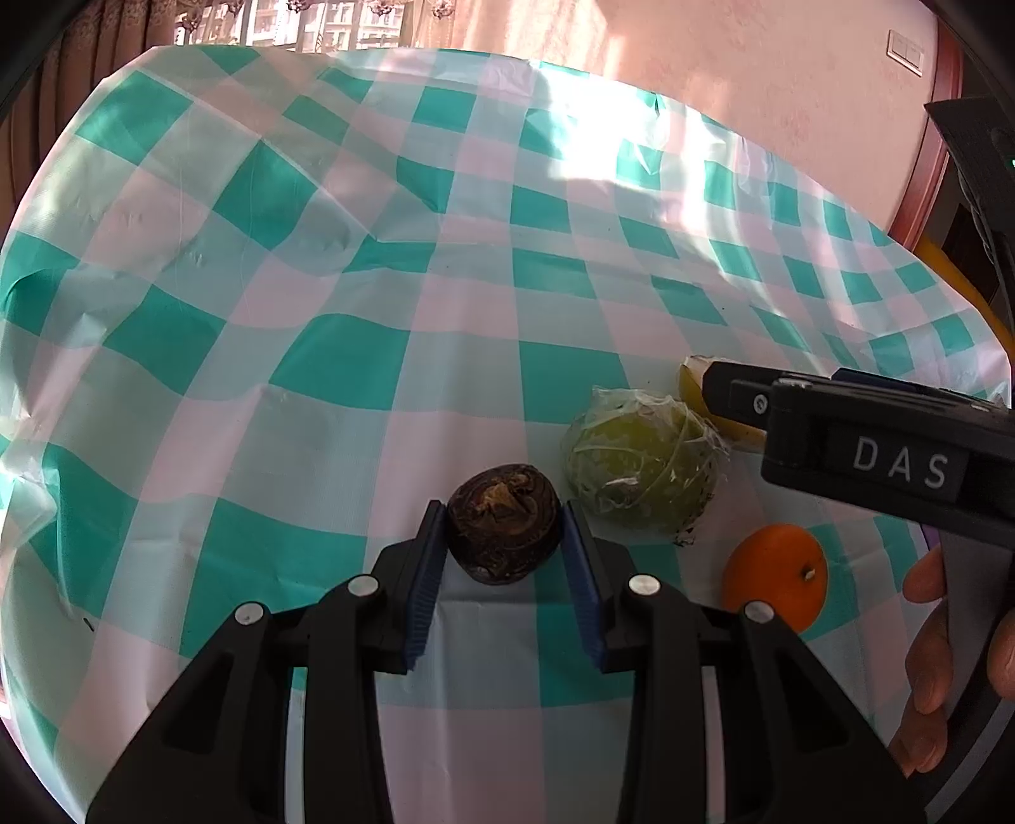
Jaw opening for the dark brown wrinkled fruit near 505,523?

around 3.6 cm

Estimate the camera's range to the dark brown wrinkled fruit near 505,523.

around 10.7 cm

